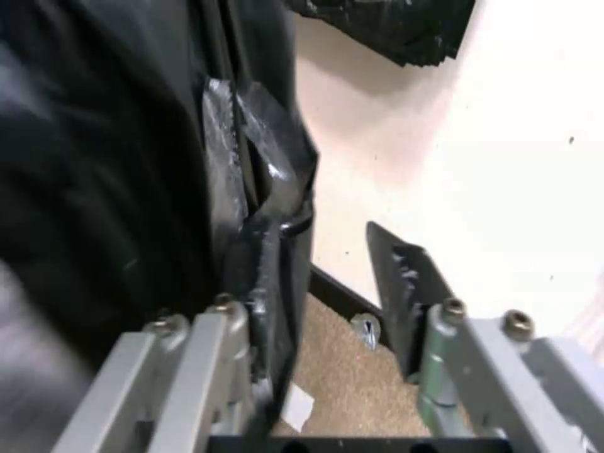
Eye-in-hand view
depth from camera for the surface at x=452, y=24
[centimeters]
31.9cm
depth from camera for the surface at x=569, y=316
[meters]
0.420m
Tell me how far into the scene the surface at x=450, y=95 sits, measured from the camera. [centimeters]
38.4cm
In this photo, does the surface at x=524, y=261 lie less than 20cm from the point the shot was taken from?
no
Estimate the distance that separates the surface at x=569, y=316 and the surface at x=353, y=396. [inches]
12.9in
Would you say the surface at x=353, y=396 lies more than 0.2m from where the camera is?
yes
